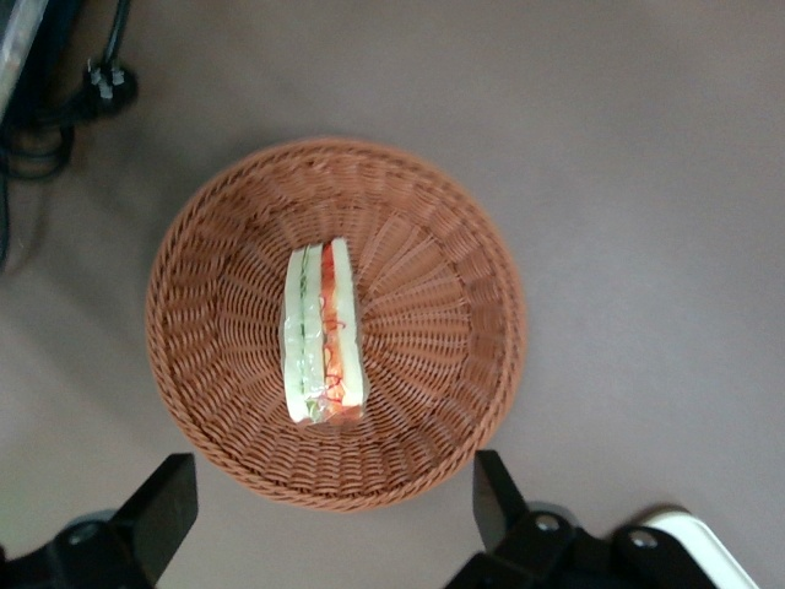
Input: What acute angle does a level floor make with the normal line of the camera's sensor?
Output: 80°
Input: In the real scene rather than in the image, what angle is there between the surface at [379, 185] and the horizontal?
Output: 53°
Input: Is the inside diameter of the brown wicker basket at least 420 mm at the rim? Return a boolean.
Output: False
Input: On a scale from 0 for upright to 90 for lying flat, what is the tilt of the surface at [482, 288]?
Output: 30°
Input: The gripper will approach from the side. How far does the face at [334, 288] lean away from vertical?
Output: 42°
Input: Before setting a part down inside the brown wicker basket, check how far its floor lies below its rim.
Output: 44 mm
